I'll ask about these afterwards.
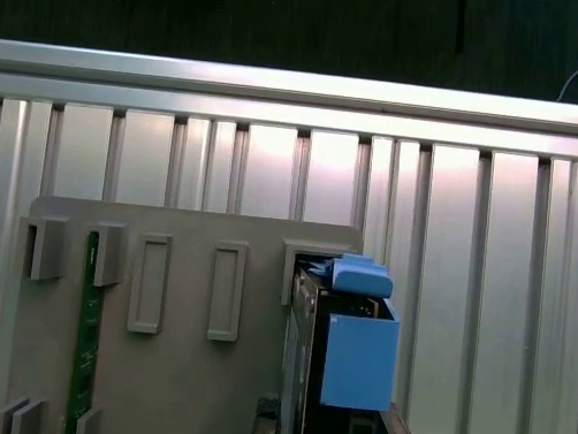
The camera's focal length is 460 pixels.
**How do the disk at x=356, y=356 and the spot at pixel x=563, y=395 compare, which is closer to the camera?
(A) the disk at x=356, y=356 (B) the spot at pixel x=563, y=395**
(A) the disk at x=356, y=356

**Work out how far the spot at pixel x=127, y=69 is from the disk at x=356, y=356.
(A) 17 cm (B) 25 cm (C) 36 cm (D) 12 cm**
(B) 25 cm

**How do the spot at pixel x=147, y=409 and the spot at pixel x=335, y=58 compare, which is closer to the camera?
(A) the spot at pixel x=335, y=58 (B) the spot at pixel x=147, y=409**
(B) the spot at pixel x=147, y=409

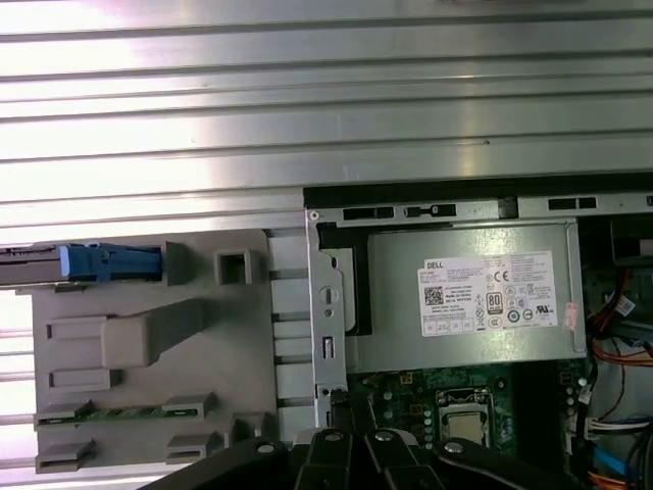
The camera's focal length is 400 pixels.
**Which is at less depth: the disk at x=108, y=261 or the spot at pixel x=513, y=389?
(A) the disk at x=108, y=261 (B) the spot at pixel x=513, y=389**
(A) the disk at x=108, y=261

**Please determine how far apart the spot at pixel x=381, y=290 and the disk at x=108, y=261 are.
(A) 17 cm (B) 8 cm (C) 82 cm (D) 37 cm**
(A) 17 cm

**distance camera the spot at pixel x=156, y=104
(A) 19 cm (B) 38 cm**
(B) 38 cm

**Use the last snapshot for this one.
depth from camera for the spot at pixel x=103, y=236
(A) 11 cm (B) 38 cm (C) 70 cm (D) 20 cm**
(B) 38 cm

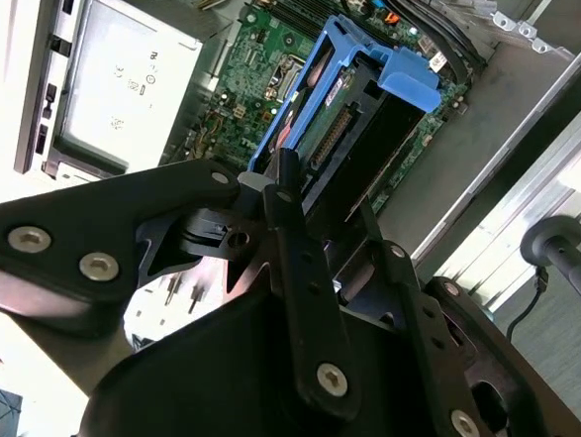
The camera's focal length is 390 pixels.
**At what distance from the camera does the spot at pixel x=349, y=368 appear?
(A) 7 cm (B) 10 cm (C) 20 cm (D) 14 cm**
(A) 7 cm

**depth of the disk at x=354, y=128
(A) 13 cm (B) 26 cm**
(A) 13 cm

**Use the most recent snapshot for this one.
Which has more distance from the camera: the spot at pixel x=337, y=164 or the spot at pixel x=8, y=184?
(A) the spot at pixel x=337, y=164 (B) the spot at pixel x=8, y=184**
(B) the spot at pixel x=8, y=184

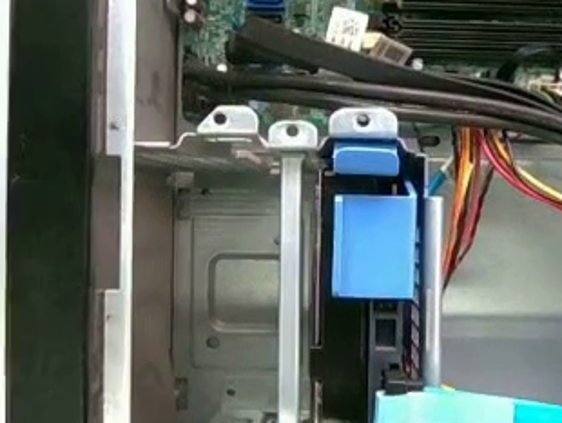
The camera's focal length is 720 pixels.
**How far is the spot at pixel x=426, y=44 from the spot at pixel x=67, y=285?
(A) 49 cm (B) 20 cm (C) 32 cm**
(B) 20 cm

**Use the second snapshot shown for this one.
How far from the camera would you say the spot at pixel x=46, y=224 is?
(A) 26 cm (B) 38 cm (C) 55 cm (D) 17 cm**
(B) 38 cm

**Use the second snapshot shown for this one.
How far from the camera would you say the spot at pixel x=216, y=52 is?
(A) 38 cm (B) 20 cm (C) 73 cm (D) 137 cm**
(A) 38 cm

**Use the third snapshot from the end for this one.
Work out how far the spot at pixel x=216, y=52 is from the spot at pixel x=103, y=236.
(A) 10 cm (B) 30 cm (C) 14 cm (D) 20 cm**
(D) 20 cm

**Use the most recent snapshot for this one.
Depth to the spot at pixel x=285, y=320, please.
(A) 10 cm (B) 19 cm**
(B) 19 cm

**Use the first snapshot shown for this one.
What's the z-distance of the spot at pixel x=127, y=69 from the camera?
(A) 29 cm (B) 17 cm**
(A) 29 cm

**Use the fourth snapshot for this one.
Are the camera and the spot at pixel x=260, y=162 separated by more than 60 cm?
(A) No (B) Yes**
(A) No

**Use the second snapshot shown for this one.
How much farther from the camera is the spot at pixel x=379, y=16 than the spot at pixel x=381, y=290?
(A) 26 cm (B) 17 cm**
(B) 17 cm

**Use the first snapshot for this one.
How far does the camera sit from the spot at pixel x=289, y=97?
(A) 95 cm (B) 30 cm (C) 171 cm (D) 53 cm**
(B) 30 cm

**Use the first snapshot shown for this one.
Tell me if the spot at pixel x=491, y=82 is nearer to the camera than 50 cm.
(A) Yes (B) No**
(B) No

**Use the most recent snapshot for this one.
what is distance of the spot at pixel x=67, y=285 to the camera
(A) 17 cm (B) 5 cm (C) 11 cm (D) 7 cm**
(A) 17 cm

